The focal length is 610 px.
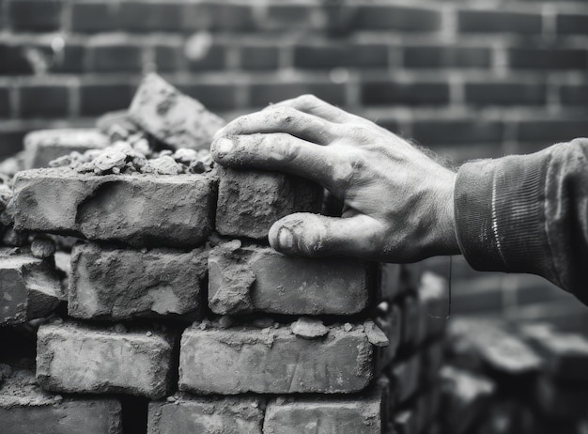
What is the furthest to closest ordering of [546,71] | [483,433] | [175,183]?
[546,71] > [483,433] > [175,183]

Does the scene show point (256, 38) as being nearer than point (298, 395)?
No

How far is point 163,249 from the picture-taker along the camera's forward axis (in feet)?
4.62

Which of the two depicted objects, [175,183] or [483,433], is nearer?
[175,183]

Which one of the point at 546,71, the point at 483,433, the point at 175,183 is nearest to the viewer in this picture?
the point at 175,183

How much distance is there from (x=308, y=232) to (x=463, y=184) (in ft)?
1.19

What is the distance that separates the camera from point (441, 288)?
263 centimetres

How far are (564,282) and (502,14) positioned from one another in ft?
8.33

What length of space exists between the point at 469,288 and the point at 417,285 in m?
1.31

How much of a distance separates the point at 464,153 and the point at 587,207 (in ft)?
7.43

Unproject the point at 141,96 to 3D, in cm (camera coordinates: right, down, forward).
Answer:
(-47, -37, 188)

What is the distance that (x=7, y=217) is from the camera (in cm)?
148

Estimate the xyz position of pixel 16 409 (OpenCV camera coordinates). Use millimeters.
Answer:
(-632, 437, 1390)

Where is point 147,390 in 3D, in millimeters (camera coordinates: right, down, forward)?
(-330, 391, 1378)

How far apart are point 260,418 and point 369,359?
282mm

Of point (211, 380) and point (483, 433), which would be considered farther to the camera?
point (483, 433)

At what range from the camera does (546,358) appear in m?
2.87

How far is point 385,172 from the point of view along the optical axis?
4.42 ft

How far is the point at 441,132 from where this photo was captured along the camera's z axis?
334cm

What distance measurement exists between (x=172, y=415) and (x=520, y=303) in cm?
265

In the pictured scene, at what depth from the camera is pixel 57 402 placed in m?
1.40

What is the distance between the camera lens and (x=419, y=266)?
2.28 m

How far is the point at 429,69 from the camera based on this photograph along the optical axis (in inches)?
131
